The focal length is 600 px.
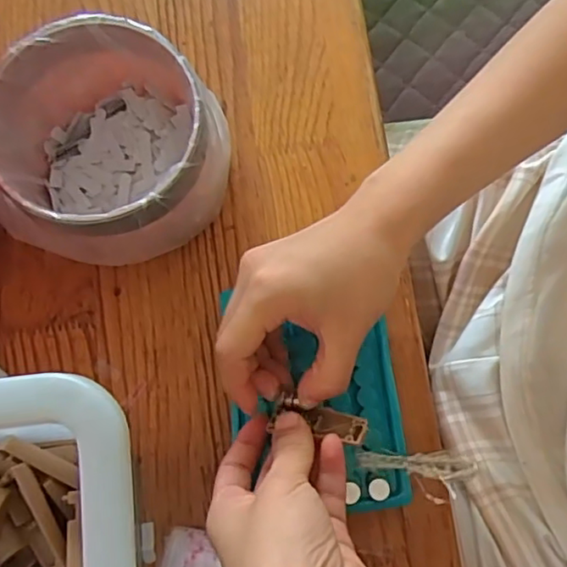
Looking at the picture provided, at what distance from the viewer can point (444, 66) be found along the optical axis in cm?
49.7

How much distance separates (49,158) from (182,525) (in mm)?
234

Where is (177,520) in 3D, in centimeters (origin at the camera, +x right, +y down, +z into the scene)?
(-6.0, 13.5, 34.5)

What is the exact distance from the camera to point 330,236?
11.54 inches

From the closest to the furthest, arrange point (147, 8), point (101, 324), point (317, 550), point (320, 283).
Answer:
point (317, 550) → point (320, 283) → point (101, 324) → point (147, 8)

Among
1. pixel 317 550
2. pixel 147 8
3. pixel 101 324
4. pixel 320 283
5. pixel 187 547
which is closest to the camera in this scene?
pixel 317 550

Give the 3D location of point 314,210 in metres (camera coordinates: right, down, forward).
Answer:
(0.020, -0.047, 0.381)

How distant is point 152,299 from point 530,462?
24.9 cm

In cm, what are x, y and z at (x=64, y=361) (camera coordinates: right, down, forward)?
(-13.1, 4.7, 36.7)

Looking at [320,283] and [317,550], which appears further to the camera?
[320,283]

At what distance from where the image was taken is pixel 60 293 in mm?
377

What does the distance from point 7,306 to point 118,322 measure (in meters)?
0.069

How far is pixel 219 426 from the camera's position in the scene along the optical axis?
14.03 inches

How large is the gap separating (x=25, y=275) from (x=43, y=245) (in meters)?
0.053

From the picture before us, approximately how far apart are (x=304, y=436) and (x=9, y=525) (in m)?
0.132

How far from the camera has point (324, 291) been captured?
284mm

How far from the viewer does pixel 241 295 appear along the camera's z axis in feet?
0.945

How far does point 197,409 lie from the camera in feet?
1.179

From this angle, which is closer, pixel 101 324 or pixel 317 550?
pixel 317 550

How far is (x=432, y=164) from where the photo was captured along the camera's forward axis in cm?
29.5

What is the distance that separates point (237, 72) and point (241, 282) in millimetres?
182

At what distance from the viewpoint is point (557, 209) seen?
36.5 cm

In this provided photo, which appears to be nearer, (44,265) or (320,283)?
(320,283)
